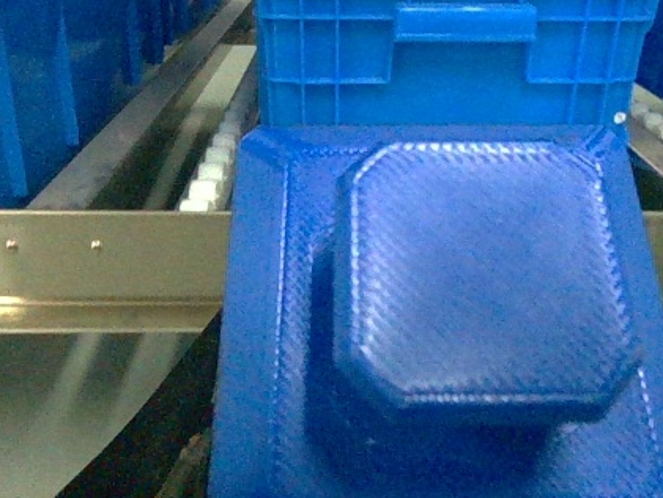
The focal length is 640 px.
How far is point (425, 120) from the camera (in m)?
0.504
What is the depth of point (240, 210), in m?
0.067
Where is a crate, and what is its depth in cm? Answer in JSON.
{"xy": [449, 30], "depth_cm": 45.7}
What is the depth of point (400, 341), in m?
0.060
